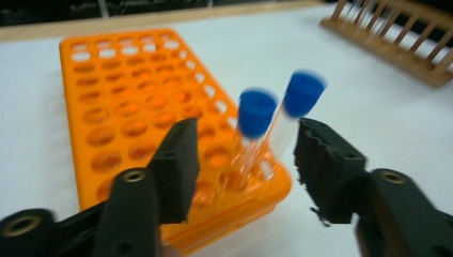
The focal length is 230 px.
Query: As the image shows it, is the orange rack at pixel (140, 85) left or right of the wooden test-tube rack at pixel (354, 27)?
Result: Left
Query: If the gripper picked up the wooden test-tube rack at pixel (354, 27), would it bring it closer to the camera or farther from the camera to place it at the blue plastic cap at pixel (256, 102)?
Result: Closer
Query: Relative to the photo, should the blue plastic cap at pixel (256, 102) be pushed down or up so it arrives at the wooden test-tube rack at pixel (354, 27)?
Result: Up
Query: In image coordinates, is the wooden test-tube rack at pixel (354, 27) located right or left of the blue plastic cap at pixel (256, 102)?
Result: Right
